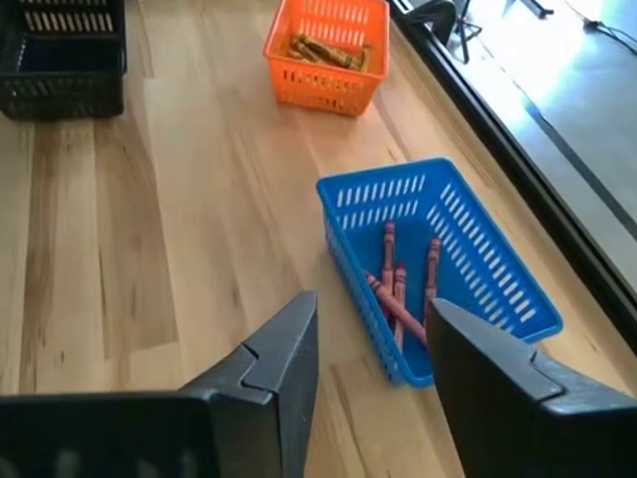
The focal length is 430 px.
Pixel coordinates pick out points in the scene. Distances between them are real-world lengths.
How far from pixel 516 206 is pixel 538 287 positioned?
0.145 m

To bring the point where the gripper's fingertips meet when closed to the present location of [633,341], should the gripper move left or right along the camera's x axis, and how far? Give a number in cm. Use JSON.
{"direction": "right", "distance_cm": 22.7}

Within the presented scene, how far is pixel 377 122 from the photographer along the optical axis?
436 mm

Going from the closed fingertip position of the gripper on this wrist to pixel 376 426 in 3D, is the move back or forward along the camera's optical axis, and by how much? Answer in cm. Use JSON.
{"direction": "forward", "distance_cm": 15.5}

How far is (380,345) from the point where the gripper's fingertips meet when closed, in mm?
173

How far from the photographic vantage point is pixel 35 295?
0.287 metres

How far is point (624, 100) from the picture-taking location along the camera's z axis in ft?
7.137

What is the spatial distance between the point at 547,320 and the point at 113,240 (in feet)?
0.984

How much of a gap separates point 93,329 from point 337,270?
0.546 ft

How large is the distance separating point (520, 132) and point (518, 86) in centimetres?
36.7

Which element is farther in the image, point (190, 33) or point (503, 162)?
point (190, 33)

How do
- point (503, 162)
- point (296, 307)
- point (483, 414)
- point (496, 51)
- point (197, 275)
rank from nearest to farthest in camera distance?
point (483, 414) < point (296, 307) < point (197, 275) < point (503, 162) < point (496, 51)

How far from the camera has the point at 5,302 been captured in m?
0.282

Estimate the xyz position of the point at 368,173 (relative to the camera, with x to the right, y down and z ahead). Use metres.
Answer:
(0.037, -0.047, 0.311)

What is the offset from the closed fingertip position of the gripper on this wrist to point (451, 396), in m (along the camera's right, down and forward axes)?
(0.010, 0.014, -0.020)

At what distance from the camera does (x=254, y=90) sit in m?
0.438

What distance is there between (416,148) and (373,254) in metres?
0.144

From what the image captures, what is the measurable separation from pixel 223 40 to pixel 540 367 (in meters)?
0.501

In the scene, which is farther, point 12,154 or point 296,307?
point 12,154

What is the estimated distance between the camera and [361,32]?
493 mm

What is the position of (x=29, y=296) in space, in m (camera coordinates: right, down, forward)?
(-0.184, 0.037, 0.286)

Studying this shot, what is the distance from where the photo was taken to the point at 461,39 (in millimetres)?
2295

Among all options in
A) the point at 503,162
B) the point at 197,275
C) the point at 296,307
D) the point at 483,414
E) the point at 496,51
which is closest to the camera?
the point at 483,414

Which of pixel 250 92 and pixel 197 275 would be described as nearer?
pixel 197 275

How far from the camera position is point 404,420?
26.8 centimetres

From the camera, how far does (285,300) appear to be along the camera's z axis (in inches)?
12.10

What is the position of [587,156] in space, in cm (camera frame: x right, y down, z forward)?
(120.7, -37.3, 185.2)
